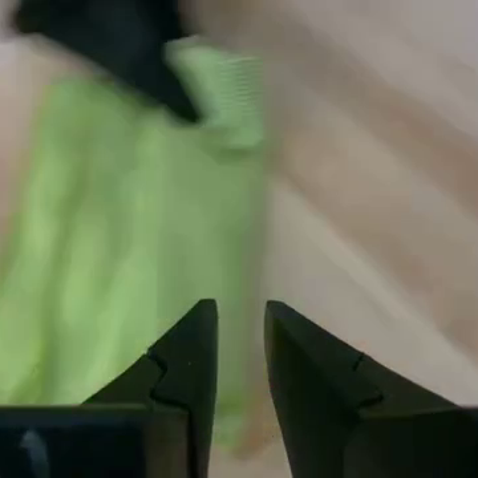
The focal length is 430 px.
1. Estimate how far the green towel at column 106, row 266 sits to the left or right of the gripper tips. I need it in millimeters. A rough figure will do.
It comes to 52 mm to the left.
2. Range to the green towel at column 106, row 266, in millimeters? A rough figure will do.
Looks like 186 mm.
